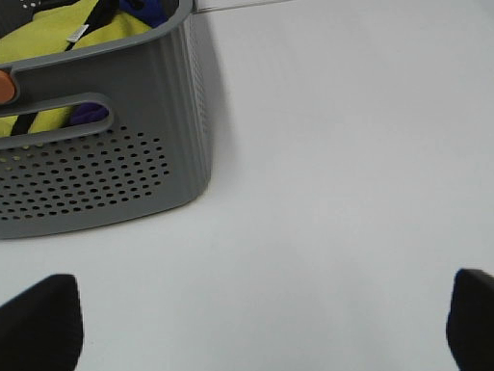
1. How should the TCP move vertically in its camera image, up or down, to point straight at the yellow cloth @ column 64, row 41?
up
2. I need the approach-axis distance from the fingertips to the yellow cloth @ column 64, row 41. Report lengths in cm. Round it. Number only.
37
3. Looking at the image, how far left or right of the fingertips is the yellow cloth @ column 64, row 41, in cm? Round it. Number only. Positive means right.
-19
